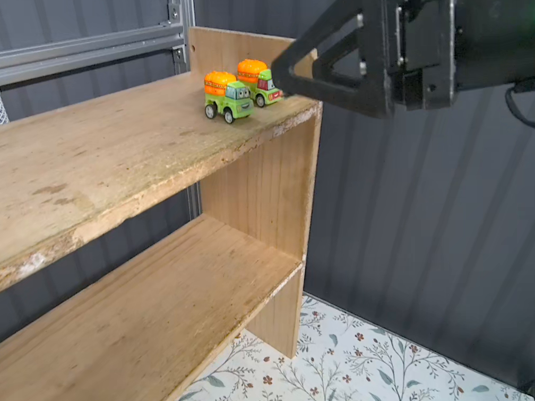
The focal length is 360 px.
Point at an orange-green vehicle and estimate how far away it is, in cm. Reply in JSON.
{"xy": [253, 71], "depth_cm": 36.8}
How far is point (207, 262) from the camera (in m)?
0.515
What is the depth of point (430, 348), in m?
0.711
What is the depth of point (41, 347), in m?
0.402
